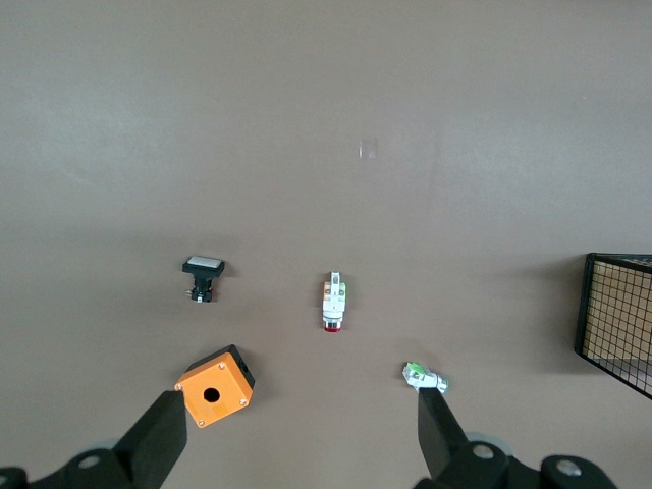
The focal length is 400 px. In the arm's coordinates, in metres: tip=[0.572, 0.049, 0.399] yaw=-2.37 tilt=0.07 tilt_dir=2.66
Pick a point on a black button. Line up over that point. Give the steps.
Black button: at (202, 276)
Where the gripper would land: (315, 248)
Error right in the image ≈ -0.154 m
Error up in the image ≈ -0.030 m
Image right, in the arm's axes = (cos(yaw), sin(yaw)) = (cos(-2.37), sin(-2.37)) = (-0.717, -0.697)
Image up, in the arm's axes = (-sin(yaw), cos(yaw)) = (0.697, -0.717)
Move = error right × image right + error up × image up = -0.154 × (-0.717, -0.697) + (-0.030) × (0.697, -0.717) = (0.090, 0.129) m
Target = tip + move = (0.572, 0.049) + (0.090, 0.129) = (0.662, 0.178) m
Length of the move = √(0.090² + 0.129²) = 0.157 m
Lined up already (within 0.02 m)? 0.157 ≥ 0.02, so no
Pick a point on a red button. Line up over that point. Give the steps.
Red button: at (333, 304)
Where the gripper would land: (315, 248)
Error right in the image ≈ 0.024 m
Error up in the image ≈ -0.072 m
Image right, in the arm's axes = (cos(yaw), sin(yaw)) = (cos(-2.37), sin(-2.37)) = (-0.717, -0.697)
Image up, in the arm's axes = (-sin(yaw), cos(yaw)) = (0.697, -0.717)
Move = error right × image right + error up × image up = 0.024 × (-0.717, -0.697) + (-0.072) × (0.697, -0.717) = (-0.067, 0.035) m
Target = tip + move = (0.572, 0.049) + (-0.067, 0.035) = (0.505, 0.084) m
Length of the move = √((-0.067)² + 0.035²) = 0.076 m
Lined up already (within 0.02 m)? 0.076 ≥ 0.02, so no
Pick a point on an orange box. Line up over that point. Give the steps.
Orange box: at (214, 385)
Where the gripper would land: (315, 248)
Error right in the image ≈ -0.138 m
Error up in the image ≈ -0.172 m
Image right, in the arm's axes = (cos(yaw), sin(yaw)) = (cos(-2.37), sin(-2.37)) = (-0.717, -0.697)
Image up, in the arm's axes = (-sin(yaw), cos(yaw)) = (0.697, -0.717)
Move = error right × image right + error up × image up = -0.138 × (-0.717, -0.697) + (-0.172) × (0.697, -0.717) = (-0.021, 0.220) m
Target = tip + move = (0.572, 0.049) + (-0.021, 0.220) = (0.551, 0.269) m
Length of the move = √((-0.021)² + 0.220²) = 0.221 m
Lined up already (within 0.02 m)? 0.221 ≥ 0.02, so no
